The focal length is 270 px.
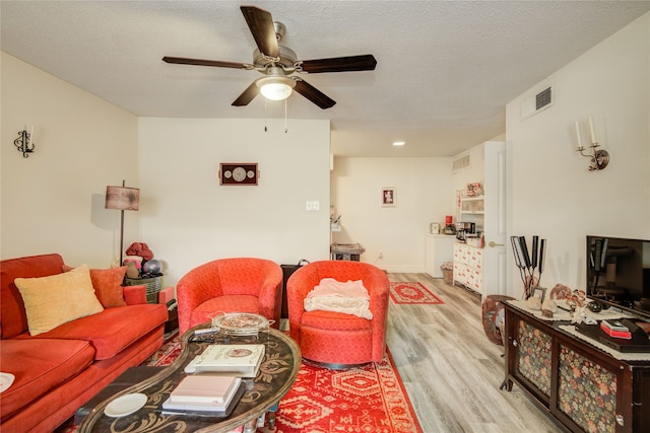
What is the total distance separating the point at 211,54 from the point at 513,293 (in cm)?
361

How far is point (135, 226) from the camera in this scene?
3393mm

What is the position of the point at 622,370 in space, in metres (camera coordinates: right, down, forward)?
(1.33, 0.69, 1.20)

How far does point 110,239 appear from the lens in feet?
9.86

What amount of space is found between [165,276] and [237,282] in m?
1.31

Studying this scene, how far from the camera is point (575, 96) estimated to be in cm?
208

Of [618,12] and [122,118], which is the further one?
[122,118]

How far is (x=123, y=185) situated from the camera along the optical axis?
307cm

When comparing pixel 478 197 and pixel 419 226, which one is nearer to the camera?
pixel 478 197

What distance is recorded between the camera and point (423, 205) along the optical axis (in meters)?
5.74

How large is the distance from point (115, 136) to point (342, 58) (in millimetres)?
2980

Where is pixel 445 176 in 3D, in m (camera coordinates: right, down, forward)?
(2.58, -0.85, 5.71)

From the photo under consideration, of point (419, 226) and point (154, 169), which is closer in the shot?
point (154, 169)

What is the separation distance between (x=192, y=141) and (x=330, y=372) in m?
3.13

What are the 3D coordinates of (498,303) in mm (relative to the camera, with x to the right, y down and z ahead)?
(1676, 845, 2584)

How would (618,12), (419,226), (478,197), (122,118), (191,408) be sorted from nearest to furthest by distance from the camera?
(191,408) → (618,12) → (122,118) → (478,197) → (419,226)

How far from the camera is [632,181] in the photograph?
5.54 ft

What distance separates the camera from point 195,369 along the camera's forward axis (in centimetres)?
130

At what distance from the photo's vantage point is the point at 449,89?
259 cm

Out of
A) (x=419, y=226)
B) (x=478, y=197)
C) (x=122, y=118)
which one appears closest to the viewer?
(x=122, y=118)

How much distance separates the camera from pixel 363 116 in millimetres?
3293

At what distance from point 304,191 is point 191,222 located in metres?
1.52

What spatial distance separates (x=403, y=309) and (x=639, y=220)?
2470 millimetres
